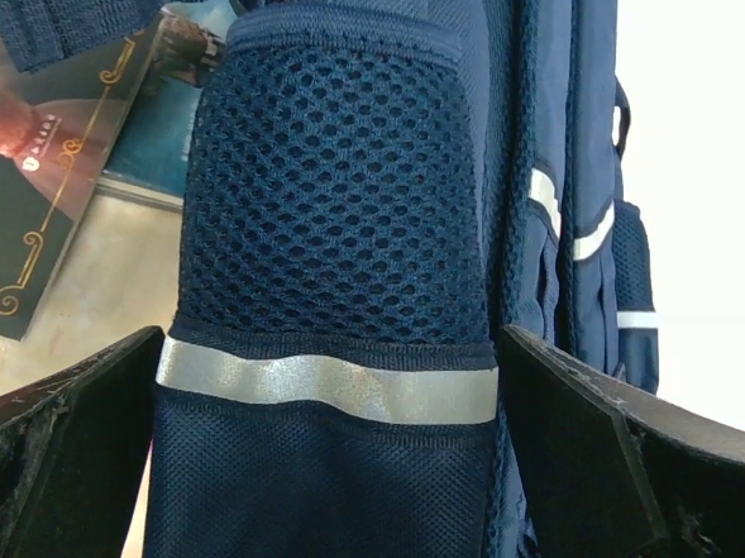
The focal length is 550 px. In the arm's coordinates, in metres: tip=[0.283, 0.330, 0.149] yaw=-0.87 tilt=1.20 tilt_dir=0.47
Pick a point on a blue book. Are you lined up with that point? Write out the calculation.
Blue book: pixel (142, 177)
Where the gripper would land if it went straight down: (331, 333)
Offset right in the picture ≈ -0.033 m
Offset up in the picture ≈ 0.080 m
Picture right, in the arm's axes = (cos(yaw), sin(yaw)) = (cos(-0.87), sin(-0.87)) = (0.645, -0.764)
Picture up, in the arm's axes = (-sin(yaw), cos(yaw)) = (0.764, 0.645)
Move = offset right * picture right + offset up * picture up = -0.033 * (0.645, -0.764) + 0.080 * (0.764, 0.645) = (0.040, 0.077) m
New position = tip + move = (0.283, 0.330) + (0.040, 0.077) = (0.323, 0.407) m
Distance to move = sqrt(0.040^2 + 0.077^2) = 0.087 m
Lined up (within 0.02 m)? 0.087 >= 0.02, so no
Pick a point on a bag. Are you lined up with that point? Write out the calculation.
Bag: pixel (410, 217)
Where the gripper would land if it went straight down: (331, 333)
Offset right in the picture ≈ -0.006 m, after correcting for the viewing angle (in raw pixels, the point is right of the landing spot)
Offset up in the picture ≈ 0.019 m
Picture right, in the arm's axes = (cos(yaw), sin(yaw)) = (cos(-0.87), sin(-0.87)) = (0.645, -0.764)
Picture up, in the arm's axes = (-sin(yaw), cos(yaw)) = (0.764, 0.645)
Move = offset right * picture right + offset up * picture up = -0.006 * (0.645, -0.764) + 0.019 * (0.764, 0.645) = (0.011, 0.017) m
New position = tip + move = (0.283, 0.330) + (0.011, 0.017) = (0.294, 0.347) m
Distance to move = sqrt(0.011^2 + 0.017^2) = 0.02025 m
Lined up (within 0.02 m)? 0.02025 >= 0.02, so no
